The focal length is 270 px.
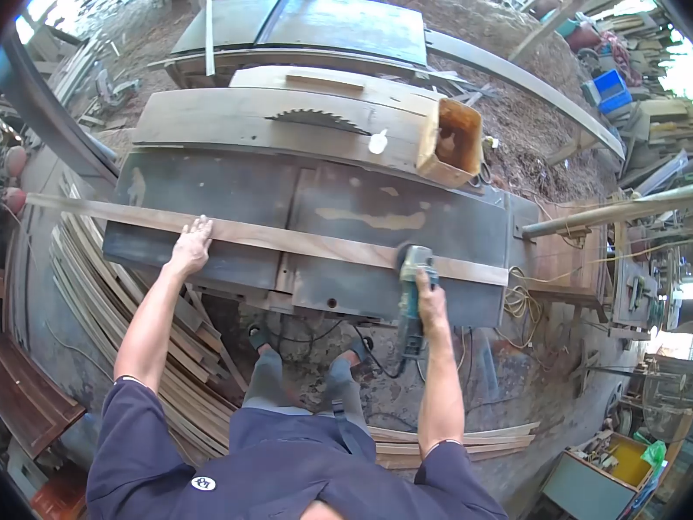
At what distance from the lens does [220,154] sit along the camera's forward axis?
0.59 m

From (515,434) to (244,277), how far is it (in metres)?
2.28

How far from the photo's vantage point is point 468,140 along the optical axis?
58.8 cm

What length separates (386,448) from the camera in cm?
133.8

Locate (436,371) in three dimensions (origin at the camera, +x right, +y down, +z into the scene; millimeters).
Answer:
(171, 212, 455)

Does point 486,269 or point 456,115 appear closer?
point 456,115

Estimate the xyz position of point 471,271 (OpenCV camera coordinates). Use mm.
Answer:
(344, 32, 676)

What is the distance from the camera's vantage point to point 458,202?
683 mm

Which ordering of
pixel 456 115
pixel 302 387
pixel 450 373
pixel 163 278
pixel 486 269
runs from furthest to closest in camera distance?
1. pixel 302 387
2. pixel 486 269
3. pixel 456 115
4. pixel 450 373
5. pixel 163 278

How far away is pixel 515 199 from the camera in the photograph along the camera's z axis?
1.62 meters

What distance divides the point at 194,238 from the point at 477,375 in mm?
1713

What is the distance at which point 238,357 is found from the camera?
129.0cm

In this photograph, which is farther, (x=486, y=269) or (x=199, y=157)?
(x=486, y=269)

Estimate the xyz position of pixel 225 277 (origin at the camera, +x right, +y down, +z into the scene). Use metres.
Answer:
(-0.294, 0.043, 0.601)

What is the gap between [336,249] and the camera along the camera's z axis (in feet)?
2.06

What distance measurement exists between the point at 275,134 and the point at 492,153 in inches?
70.24

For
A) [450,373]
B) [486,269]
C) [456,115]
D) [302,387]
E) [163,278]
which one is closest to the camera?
[163,278]

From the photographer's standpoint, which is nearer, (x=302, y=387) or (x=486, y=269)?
(x=486, y=269)

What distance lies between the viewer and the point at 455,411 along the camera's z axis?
39.3 centimetres

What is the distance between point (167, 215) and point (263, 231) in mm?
276

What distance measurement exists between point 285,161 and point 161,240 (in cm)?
38.7

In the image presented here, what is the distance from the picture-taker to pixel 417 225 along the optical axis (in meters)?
0.67

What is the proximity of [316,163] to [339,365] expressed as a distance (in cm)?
91.8
